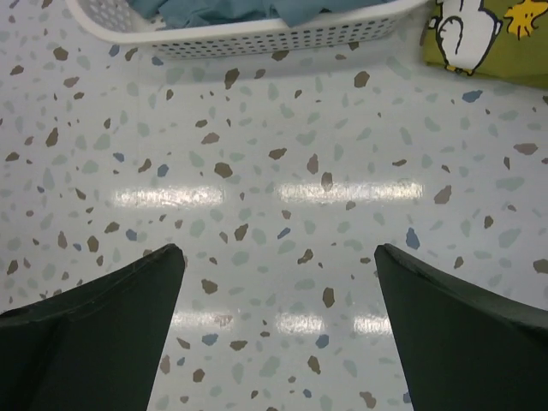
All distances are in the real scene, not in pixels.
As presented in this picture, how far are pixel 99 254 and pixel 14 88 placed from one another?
0.769ft

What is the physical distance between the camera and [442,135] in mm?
335

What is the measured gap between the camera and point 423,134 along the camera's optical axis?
1.109 ft

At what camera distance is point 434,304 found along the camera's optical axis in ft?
0.308

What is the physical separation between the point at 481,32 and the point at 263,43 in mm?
197

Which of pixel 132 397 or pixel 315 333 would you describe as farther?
pixel 315 333

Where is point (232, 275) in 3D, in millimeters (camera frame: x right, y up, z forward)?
(-52, -69, 361)

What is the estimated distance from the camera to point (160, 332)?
123 millimetres

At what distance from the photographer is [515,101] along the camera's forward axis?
32.6 centimetres

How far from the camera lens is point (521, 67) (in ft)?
0.950

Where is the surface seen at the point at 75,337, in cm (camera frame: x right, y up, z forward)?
(-4.5, -2.8, 7.3)

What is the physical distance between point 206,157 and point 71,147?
169 mm

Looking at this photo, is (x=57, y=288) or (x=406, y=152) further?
(x=57, y=288)

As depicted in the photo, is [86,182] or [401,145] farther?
[86,182]

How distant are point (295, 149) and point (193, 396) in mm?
288

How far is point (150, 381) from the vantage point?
0.377 ft

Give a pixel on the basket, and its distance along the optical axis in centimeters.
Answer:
(257, 36), 30.6 centimeters

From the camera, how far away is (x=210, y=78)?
373 mm
